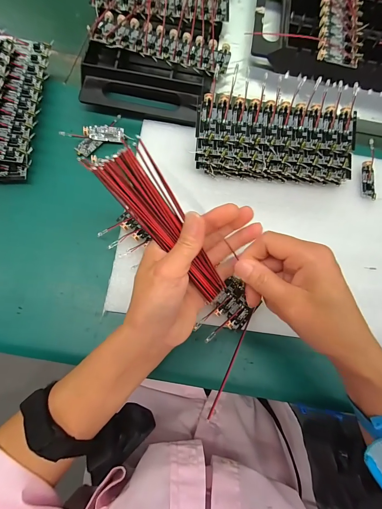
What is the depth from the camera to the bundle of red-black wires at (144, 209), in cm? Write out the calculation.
Opposite edges: (85, 159), (213, 300)
Actual size parallel to the image plane ≈ 14.2 cm
Apparent size = √((213 − 85)² + (300 − 159)²) = 190 px
Focal length ≈ 270 px
Depth = focal length × actual size / apparent size = 270 × 14.2 / 190 = 20.2 cm
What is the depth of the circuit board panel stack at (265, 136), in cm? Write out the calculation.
Opposite edges: (195, 131), (354, 148)
Actual size parallel to the image plane ≈ 17.2 cm
Apparent size = √((354 − 195)² + (148 − 131)²) = 160 px
Depth = focal length × actual size / apparent size = 270 × 17.2 / 160 = 29.0 cm
